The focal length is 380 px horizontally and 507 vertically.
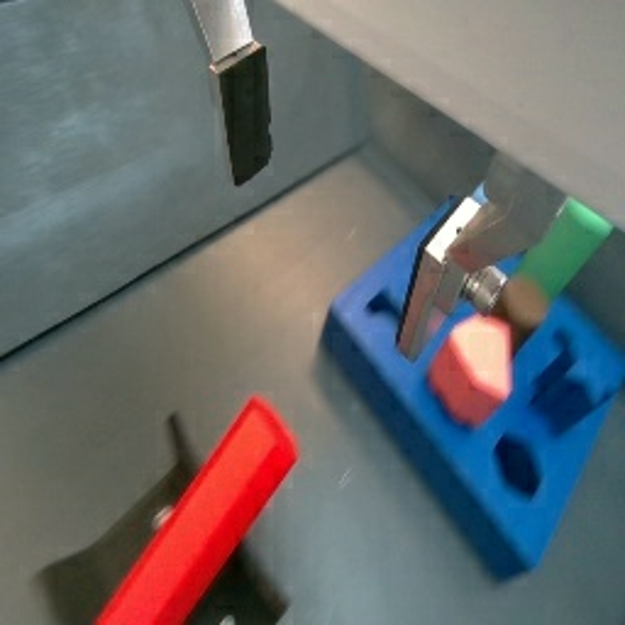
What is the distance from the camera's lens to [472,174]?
489mm

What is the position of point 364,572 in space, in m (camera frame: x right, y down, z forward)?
(0.048, 0.158, 0.306)

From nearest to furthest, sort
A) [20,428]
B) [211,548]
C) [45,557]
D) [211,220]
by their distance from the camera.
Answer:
[211,548] → [45,557] → [20,428] → [211,220]

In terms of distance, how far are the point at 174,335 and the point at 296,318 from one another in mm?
124

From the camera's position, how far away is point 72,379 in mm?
331

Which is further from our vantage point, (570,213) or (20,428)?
(570,213)

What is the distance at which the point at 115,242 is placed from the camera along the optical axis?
1.218ft

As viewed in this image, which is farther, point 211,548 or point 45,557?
point 45,557

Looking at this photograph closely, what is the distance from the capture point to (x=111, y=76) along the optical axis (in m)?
0.365

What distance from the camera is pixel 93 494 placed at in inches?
11.58

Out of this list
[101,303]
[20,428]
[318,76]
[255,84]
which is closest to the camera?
[255,84]

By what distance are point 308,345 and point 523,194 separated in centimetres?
31.2

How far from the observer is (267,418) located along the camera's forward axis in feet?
0.728

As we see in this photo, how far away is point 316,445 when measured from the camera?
0.347 m

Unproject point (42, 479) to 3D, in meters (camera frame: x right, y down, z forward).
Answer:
(-0.203, 0.097, 0.292)

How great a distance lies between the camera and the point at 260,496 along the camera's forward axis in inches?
8.69

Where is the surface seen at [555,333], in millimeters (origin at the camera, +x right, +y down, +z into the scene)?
(265, 17, 400)

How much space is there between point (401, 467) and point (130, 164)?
34.3 cm

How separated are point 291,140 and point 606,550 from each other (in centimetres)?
47.1

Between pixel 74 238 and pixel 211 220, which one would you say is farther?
pixel 211 220

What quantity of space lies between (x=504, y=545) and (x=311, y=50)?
1.570ft

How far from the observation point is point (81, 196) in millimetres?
353

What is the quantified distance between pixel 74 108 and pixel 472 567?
47.0 cm
